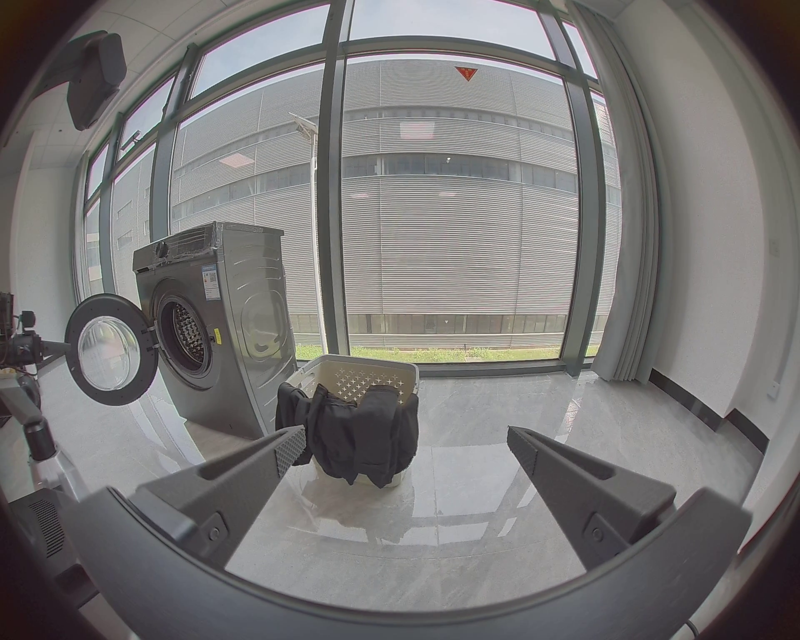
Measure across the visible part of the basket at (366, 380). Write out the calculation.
Actual size ≈ 40.5 cm
Endpoints: (295, 372), (418, 386)
Size in the image = sqrt((418 - 295)^2 + (386 - 372)^2) = 124 px
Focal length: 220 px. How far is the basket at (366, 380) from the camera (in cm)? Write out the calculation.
Distance = focal length * actual size / size in the image = 220 * 40.5 / 124 = 71.9 cm
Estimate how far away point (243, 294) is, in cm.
64.4
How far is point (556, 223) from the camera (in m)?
1.034
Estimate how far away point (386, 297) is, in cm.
120.1
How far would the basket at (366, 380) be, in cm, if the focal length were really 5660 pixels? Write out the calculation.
Distance = focal length * actual size / size in the image = 5660 * 40.5 / 124 = 1848.6 cm
